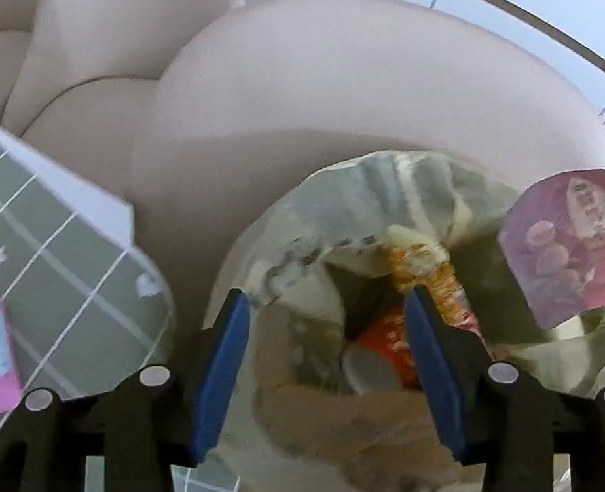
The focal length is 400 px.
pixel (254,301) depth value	7 in
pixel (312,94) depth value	9 in
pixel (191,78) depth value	8 in
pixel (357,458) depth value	5 in
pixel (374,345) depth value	9 in
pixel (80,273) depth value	8 in
